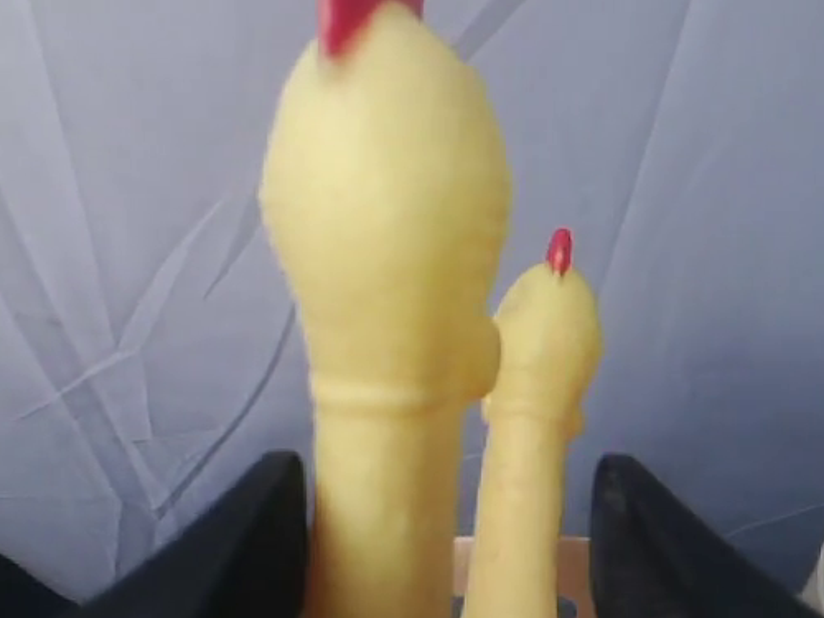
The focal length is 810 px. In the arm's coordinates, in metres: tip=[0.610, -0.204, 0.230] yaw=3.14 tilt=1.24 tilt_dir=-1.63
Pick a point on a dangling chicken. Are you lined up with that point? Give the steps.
Dangling chicken: at (386, 172)
Going straight down, the gripper lands at: (456, 508)
Gap right in the picture ~ -0.017 m
Gap up in the picture ~ 0.017 m
Picture right, in the arm's axes = (cos(yaw), sin(yaw)) = (cos(3.14), sin(3.14)) = (-1.000, 0.002)
Picture up, in the arm's axes = (-sin(yaw), cos(yaw)) = (-0.002, -1.000)
Move = gap right * picture right + gap up * picture up = -0.017 * (-1.000, 0.002) + 0.017 * (-0.002, -1.000) = (0.017, -0.017) m
Goal = tip + move = (0.610, -0.204) + (0.017, -0.017) = (0.627, -0.221) m
Distance to move = sqrt(0.017**2 + (-0.017)**2) = 0.024 m
Lined up (within 0.02 m)? 0.024 >= 0.02, so no
